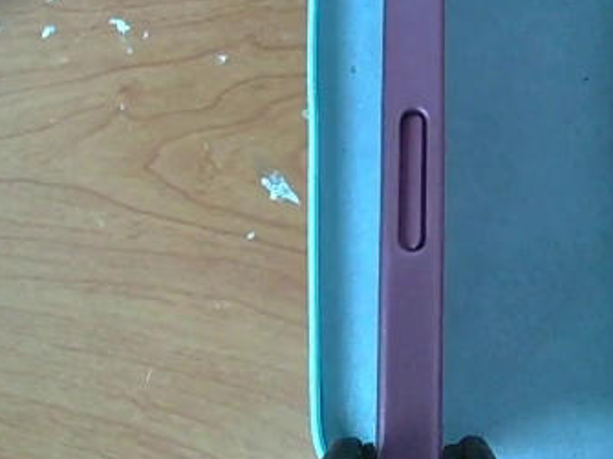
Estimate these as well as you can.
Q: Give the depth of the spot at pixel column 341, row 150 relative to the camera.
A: Roughly 6.6 inches.
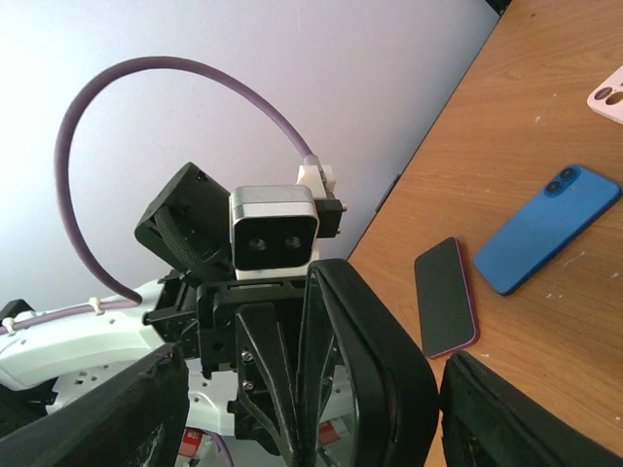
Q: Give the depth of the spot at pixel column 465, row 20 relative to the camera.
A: Roughly 28.9 inches.
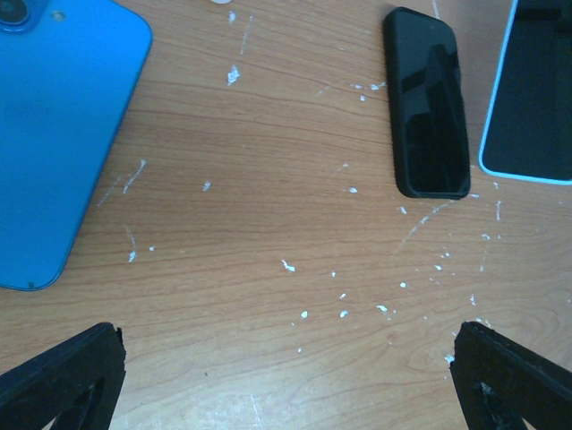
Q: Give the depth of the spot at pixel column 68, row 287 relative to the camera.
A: Roughly 6.3 inches.
